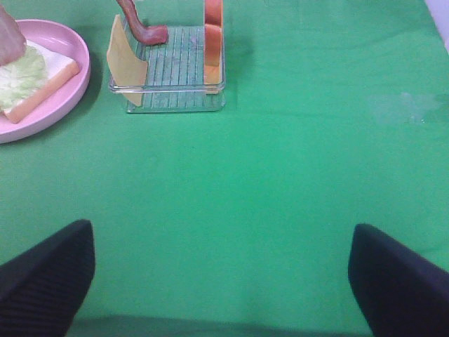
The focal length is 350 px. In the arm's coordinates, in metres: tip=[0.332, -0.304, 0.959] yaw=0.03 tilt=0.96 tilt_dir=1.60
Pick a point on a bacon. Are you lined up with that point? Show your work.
Bacon: at (151, 35)
Going straight down, the gripper lands at: (218, 336)
Offset right in the picture ≈ -0.093 m
Offset up in the picture ≈ 0.376 m
Picture right, in the arm's axes = (cos(yaw), sin(yaw)) = (cos(0.03), sin(0.03)) = (1.000, 0.030)
Picture up, in the arm's axes = (-sin(yaw), cos(yaw)) = (-0.030, 1.000)
Move = offset right * picture right + offset up * picture up = -0.093 * (1.000, 0.030) + 0.376 * (-0.030, 1.000) = (-0.104, 0.373) m
Target = tip + move = (0.332, -0.304) + (-0.104, 0.373) = (0.228, 0.069) m
Length of the move = sqrt((-0.104)^2 + 0.373^2) = 0.387 m
Lined up (within 0.02 m)? 0.387 >= 0.02, so no
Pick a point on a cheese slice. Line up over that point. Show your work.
Cheese slice: at (61, 68)
Going straight down, the gripper lands at: (218, 336)
Offset right in the picture ≈ -0.194 m
Offset up in the picture ≈ 0.296 m
Picture right, in the arm's axes = (cos(yaw), sin(yaw)) = (cos(0.03), sin(0.03)) = (1.000, 0.030)
Picture up, in the arm's axes = (-sin(yaw), cos(yaw)) = (-0.030, 1.000)
Move = offset right * picture right + offset up * picture up = -0.194 * (1.000, 0.030) + 0.296 * (-0.030, 1.000) = (-0.203, 0.290) m
Target = tip + move = (0.332, -0.304) + (-0.203, 0.290) = (0.129, -0.014) m
Length of the move = sqrt((-0.203)^2 + 0.290^2) = 0.354 m
Lined up to begin with (within 0.02 m)? 0.354 >= 0.02, so no
